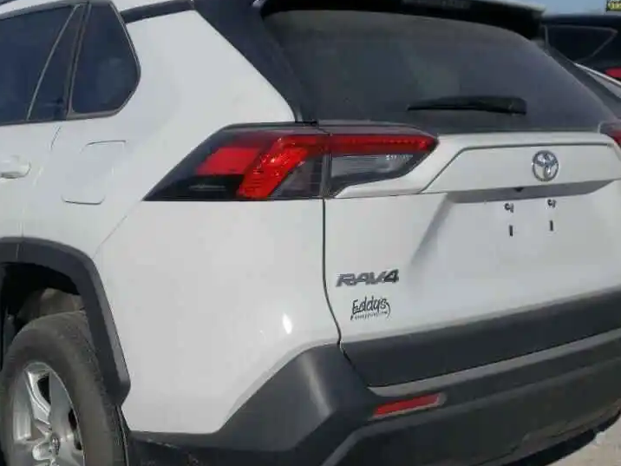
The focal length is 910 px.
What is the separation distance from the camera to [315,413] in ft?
7.14

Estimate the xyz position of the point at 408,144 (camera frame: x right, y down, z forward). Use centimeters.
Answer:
(25, -22, 233)

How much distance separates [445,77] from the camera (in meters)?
2.72

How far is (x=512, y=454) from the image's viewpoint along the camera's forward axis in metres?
2.62

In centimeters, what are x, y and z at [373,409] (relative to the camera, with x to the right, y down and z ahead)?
(15, 43, 223)

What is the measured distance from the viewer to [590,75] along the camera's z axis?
12.8 ft

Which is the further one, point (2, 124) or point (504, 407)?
point (2, 124)

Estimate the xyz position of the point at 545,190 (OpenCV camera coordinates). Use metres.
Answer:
(0.68, -0.12, 2.68)

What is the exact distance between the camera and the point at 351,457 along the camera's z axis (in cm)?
222

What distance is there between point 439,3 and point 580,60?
5.93m

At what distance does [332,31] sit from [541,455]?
2090 mm

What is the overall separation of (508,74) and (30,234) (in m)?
1.60

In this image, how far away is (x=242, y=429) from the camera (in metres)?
2.25

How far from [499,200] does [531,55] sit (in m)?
0.83

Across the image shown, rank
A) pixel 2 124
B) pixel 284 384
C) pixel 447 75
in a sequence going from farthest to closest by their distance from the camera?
pixel 2 124, pixel 447 75, pixel 284 384

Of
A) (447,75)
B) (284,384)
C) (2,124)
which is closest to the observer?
(284,384)

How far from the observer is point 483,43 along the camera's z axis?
3.01 m

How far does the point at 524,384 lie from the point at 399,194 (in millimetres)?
666

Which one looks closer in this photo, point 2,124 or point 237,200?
point 237,200

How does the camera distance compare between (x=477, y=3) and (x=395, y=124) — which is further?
(x=477, y=3)

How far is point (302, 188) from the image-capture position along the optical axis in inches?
87.1

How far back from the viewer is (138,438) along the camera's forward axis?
2439 mm

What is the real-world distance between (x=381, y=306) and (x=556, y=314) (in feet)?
2.15
